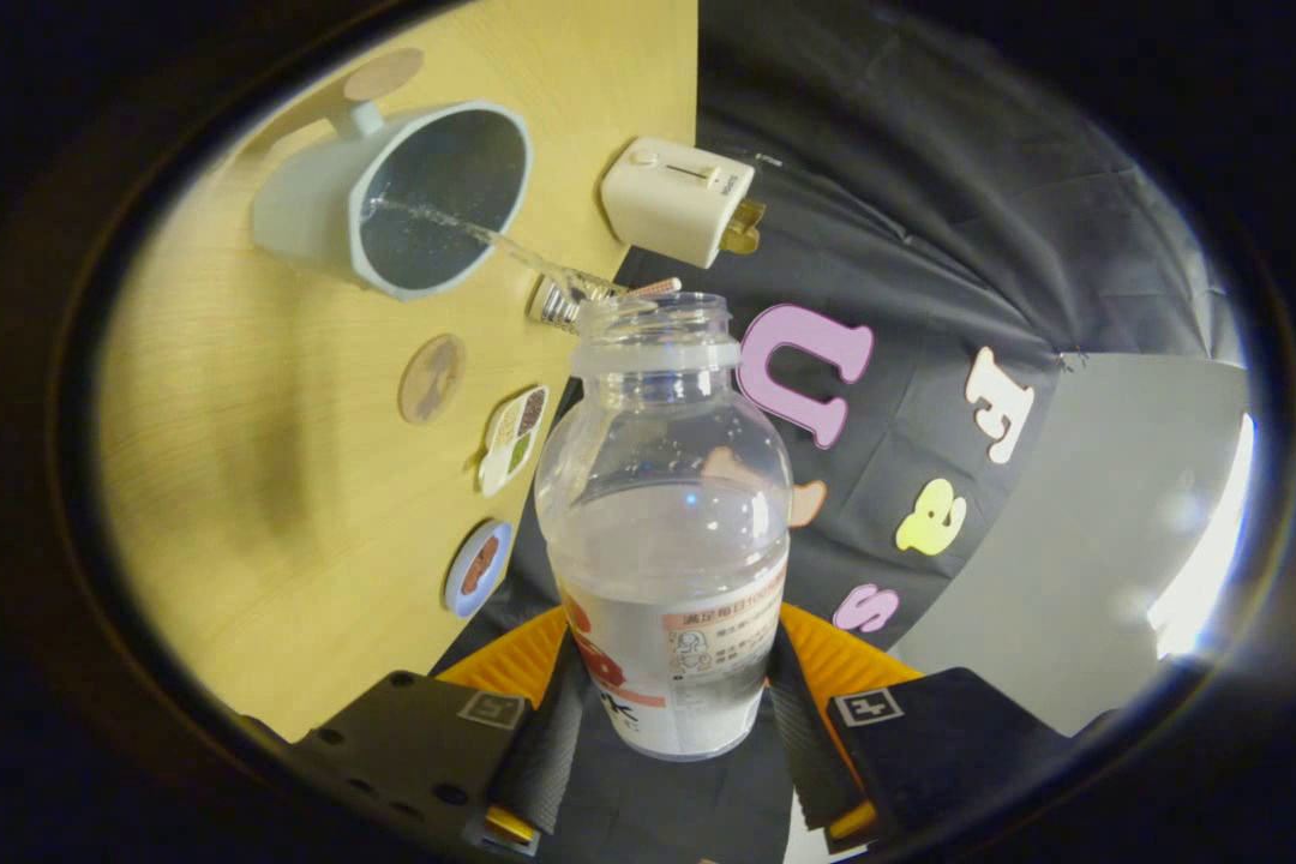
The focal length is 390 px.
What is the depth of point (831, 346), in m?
0.83
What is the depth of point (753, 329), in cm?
80.5
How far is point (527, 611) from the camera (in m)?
0.88
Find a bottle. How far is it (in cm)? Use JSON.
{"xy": [663, 487], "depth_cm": 8.3}
